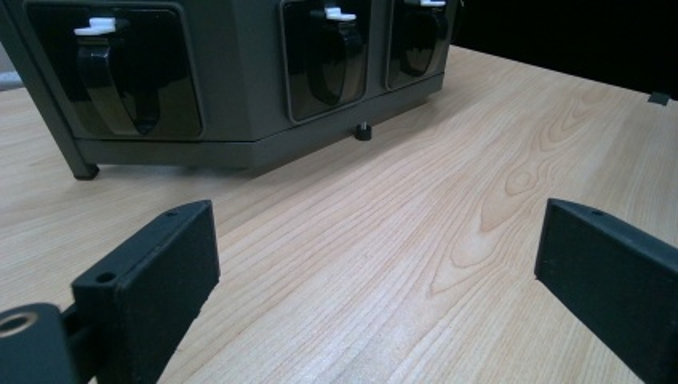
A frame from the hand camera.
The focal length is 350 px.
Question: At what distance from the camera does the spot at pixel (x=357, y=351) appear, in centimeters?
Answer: 16.1 centimetres

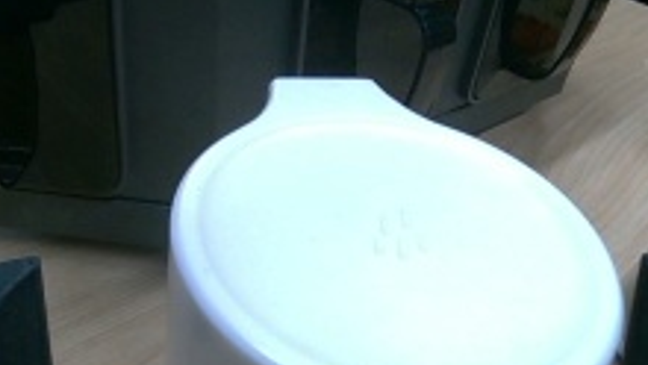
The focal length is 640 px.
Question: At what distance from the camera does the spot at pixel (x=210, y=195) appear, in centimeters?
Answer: 9.5 centimetres

